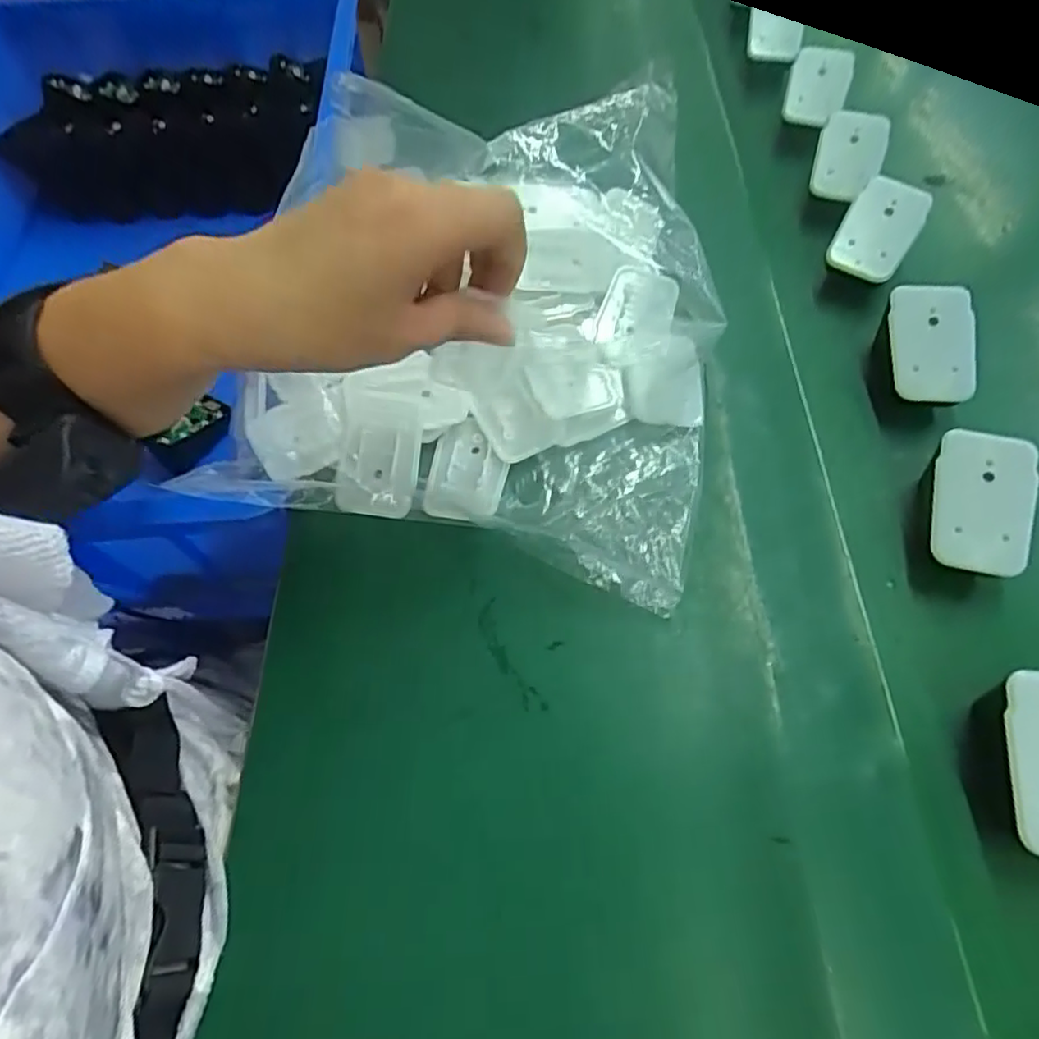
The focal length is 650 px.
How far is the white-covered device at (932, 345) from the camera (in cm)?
35.6
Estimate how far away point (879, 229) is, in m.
0.39
